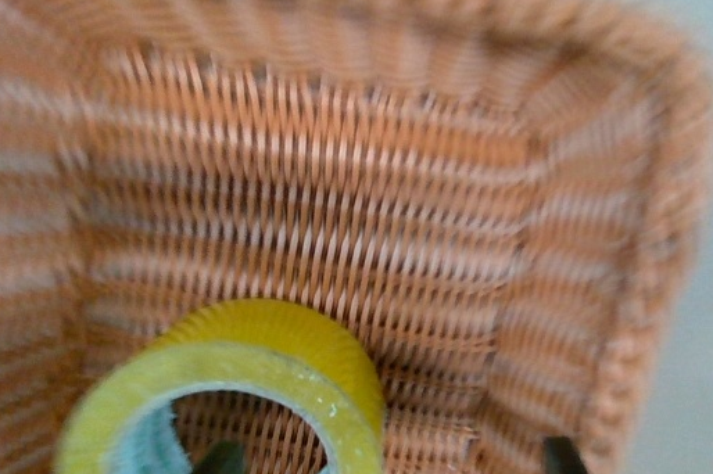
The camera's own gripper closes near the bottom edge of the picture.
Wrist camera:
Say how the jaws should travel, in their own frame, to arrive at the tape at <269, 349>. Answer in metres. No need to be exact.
0.04 metres to the left, 0.03 metres up, 0.02 metres forward.
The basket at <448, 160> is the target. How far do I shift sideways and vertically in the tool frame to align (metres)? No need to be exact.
0.02 metres to the right, 0.09 metres up.
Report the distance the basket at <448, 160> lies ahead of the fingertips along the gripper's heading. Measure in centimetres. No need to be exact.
5 centimetres.
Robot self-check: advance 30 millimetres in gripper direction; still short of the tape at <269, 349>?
No.
